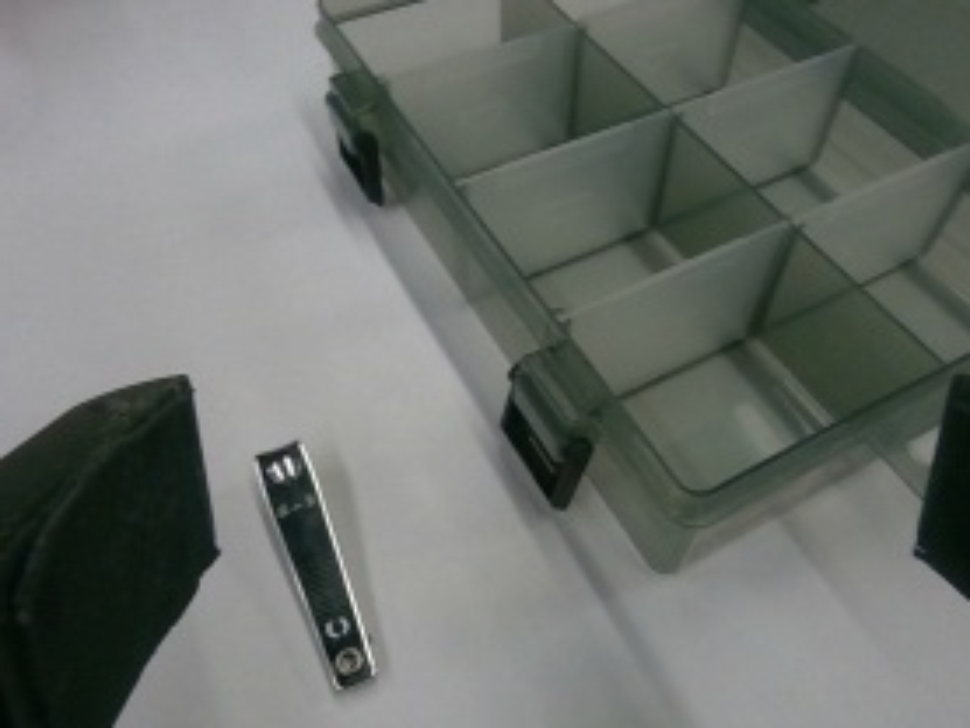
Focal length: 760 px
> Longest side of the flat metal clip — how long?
approx. 5.5 cm
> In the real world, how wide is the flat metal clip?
approx. 1.2 cm
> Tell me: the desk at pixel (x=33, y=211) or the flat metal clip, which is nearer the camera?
the flat metal clip
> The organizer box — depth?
approx. 17.7 cm
